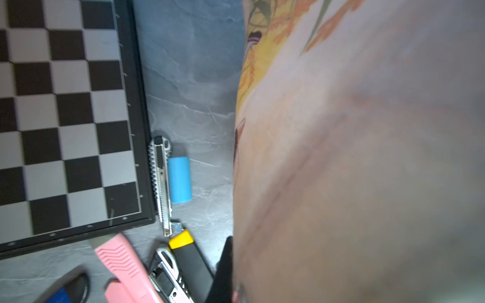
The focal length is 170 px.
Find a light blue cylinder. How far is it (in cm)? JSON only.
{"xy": [179, 179], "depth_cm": 22.9}
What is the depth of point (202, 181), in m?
0.260
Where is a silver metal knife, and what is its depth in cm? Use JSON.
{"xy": [161, 183], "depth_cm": 23.0}
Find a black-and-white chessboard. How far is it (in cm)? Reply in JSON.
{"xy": [66, 118], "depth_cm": 19.6}
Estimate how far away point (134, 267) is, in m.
0.221
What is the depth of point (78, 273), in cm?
21.9
